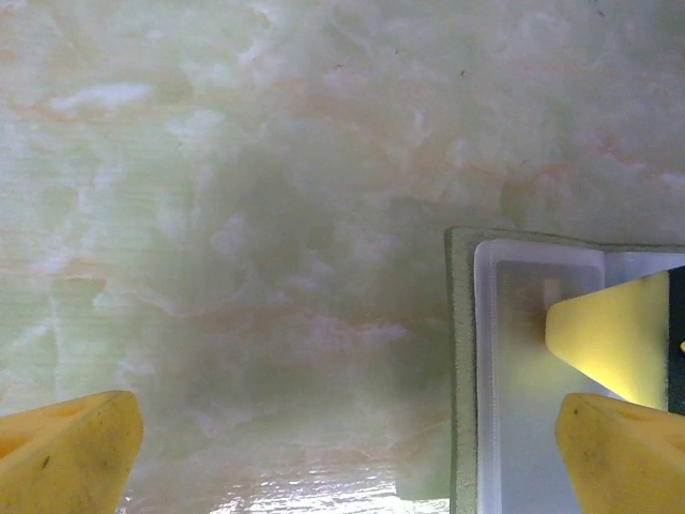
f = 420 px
What is the distance between the camera and the point at (286, 47)? 15.4 centimetres
how far apart the point at (477, 220) and the point at (24, 407) 16.5 centimetres
is the point at (593, 327) nearer to camera compared to the point at (225, 80)
Yes or no? Yes
distance camera the point at (477, 220) 16.4 centimetres
What distance separates the point at (286, 47) from the point at (550, 332)? 14.1 centimetres
Estimate depth: the point at (24, 407). 12.5 centimetres
